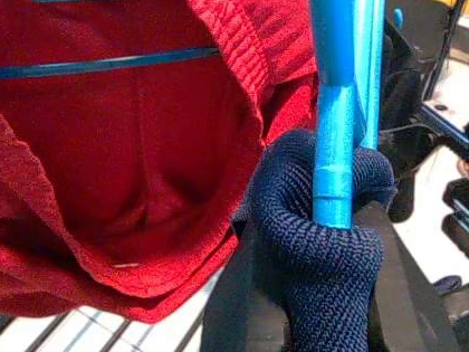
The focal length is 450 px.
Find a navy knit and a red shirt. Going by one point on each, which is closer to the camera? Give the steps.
Navy knit: at (328, 265), depth ≈ 6.3 cm
Red shirt: at (10, 188), depth ≈ 28.6 cm
Comparison: 6.3 < 28.6
Answer: navy knit
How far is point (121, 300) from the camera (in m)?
0.36
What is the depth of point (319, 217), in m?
0.08
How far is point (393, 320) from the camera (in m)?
0.06
